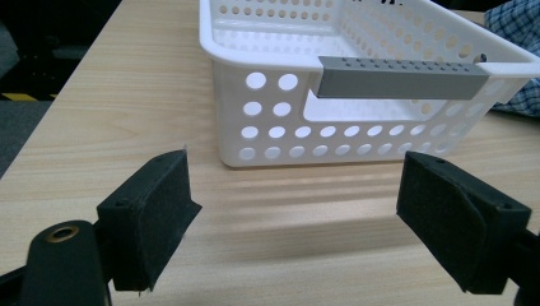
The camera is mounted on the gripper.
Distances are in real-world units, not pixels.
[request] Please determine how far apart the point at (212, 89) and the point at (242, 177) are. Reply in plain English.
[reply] 9.8 cm
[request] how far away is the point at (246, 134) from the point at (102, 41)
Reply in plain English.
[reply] It's about 21.0 cm.
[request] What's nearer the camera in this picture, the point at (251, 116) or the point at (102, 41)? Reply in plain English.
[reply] The closer one is the point at (251, 116).
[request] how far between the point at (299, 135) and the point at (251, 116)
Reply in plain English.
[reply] Estimated: 3.0 cm.
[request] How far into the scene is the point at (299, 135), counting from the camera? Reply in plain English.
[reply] That's 14.7 cm.
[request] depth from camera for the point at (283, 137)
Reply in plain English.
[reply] Looks like 14.5 cm.
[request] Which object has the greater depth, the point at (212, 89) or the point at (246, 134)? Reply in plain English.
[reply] Farther: the point at (212, 89)
